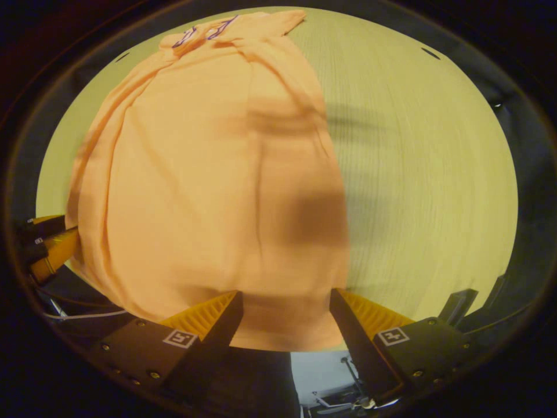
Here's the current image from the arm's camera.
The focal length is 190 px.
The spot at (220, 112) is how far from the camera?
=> 12.6 cm
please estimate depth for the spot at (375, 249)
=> 12.3 cm
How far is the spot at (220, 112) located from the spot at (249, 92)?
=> 3.2 cm
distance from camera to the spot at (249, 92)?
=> 12.5 cm
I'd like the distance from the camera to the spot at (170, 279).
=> 13.1 cm
